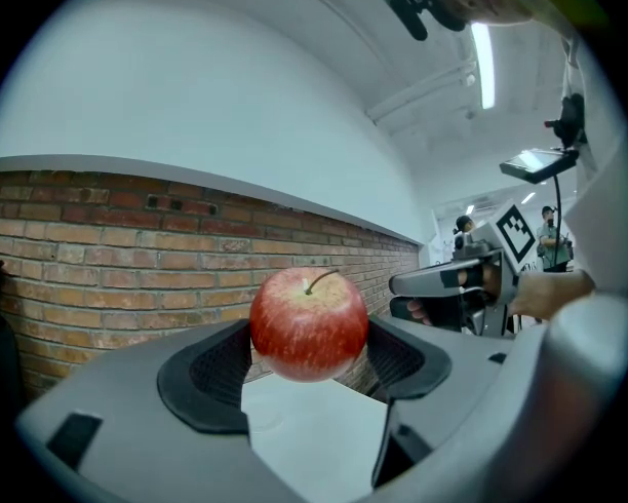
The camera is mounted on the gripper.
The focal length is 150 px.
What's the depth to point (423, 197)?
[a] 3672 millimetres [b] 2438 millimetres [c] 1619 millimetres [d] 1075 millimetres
[b] 2438 millimetres
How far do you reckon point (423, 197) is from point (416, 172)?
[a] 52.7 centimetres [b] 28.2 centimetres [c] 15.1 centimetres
[a] 52.7 centimetres
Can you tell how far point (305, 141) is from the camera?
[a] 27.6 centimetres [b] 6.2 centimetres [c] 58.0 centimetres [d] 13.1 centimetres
[c] 58.0 centimetres
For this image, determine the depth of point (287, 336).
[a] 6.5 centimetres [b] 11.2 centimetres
[a] 6.5 centimetres
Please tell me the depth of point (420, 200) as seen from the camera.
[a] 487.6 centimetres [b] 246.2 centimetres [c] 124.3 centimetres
[b] 246.2 centimetres
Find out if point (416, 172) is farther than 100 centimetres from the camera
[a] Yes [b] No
[a] Yes
